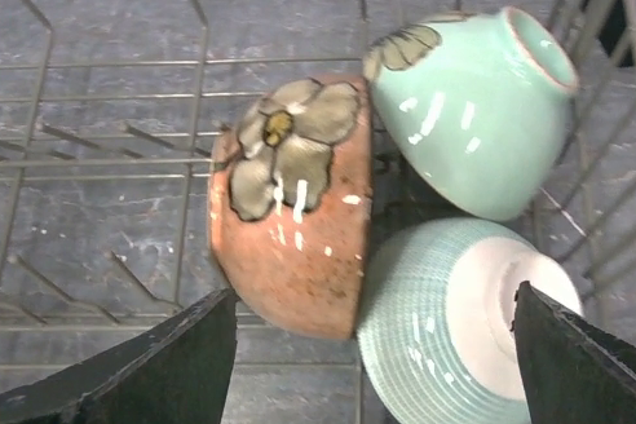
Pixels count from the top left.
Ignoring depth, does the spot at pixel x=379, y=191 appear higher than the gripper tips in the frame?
yes
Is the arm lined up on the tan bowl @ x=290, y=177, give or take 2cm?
no
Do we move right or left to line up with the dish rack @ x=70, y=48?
left
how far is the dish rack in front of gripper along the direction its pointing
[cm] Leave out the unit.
29.1
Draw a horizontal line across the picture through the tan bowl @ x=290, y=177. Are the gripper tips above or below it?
below
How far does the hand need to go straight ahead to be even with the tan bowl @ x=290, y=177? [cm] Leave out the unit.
7.3
